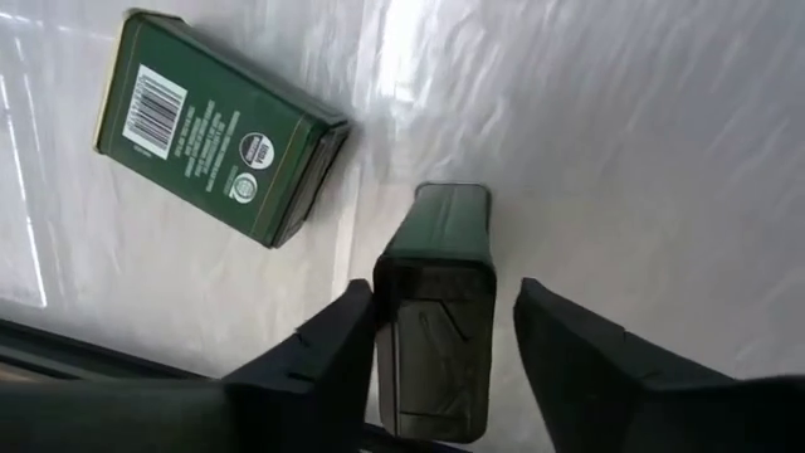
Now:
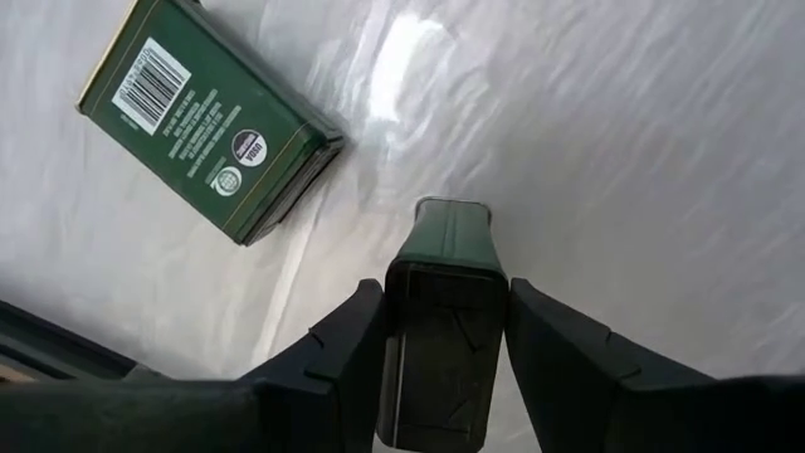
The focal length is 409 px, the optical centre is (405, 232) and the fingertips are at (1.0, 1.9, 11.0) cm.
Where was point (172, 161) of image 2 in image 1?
[190, 180]
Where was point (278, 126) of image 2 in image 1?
[279, 123]
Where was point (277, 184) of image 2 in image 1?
[291, 181]
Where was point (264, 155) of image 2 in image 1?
[272, 154]
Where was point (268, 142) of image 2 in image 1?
[273, 141]
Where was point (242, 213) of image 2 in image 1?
[264, 216]
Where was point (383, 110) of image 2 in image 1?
[381, 84]
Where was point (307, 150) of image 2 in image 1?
[312, 140]
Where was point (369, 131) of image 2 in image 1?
[372, 108]
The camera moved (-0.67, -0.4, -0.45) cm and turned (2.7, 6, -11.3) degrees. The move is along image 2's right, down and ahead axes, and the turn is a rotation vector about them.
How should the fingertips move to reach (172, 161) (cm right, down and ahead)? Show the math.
Same point in image 1: (190, 180)
Lens distortion: small
Corrected for the turn = (190, 180) rotated by (-2.7, -6, 11.3) degrees = (148, 149)
Parallax in x = 148 - 172 = -24 px
Pixels from centre = 148 - 405 = -257 px
Depth = (focal length * move right - pixels from centre * move ahead) / parallax = (409 * (-0.67) - (-257) * (-0.45)) / (-24) = (-274.03 - 115.65) / (-24) = -389.68 / (-24) = 16.2 cm
Right of the camera = (x - centre x) * depth / focal length = (172 - 405) * 16.2 / 409 = -9.2 cm
Down from the camera = (y - centre y) * depth / focal length = (161 - 232) * 16.2 / 409 = -2.8 cm
From the fingertips = (right, down, depth) - fingertips = (-9.2, -2.8, 16.2) - (1.0, 1.9, 11.0) = (-10.2, -4.7, 5.2) cm
If I closed now, would that point be between the fingertips? no
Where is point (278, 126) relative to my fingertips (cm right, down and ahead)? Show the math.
Same point in image 1: (279, 123)
Lens distortion: small
Corrected for the turn = (279, 123) rotated by (-2.7, -6, 11.3) degrees = (256, 113)
Parallax in x = 256 - 278 = -22 px
Pixels from centre = 256 - 405 = -149 px
Depth = (focal length * move right - pixels from centre * move ahead) / parallax = (409 * (-0.67) - (-149) * (-0.45)) / (-22) = (-274.03 - 67.05) / (-22) = -341.08 / (-22) = 15.5 cm
Right of the camera = (x - centre x) * depth / focal length = (278 - 405) * 15.5 / 409 = -4.8 cm
Down from the camera = (y - centre y) * depth / focal length = (126 - 232) * 15.5 / 409 = -4.0 cm
From the fingertips = (right, down, depth) - fingertips = (-4.8, -4.0, 15.5) - (1.0, 1.9, 11.0) = (-5.8, -5.9, 4.5) cm
If I closed now, would that point be between the fingertips? no
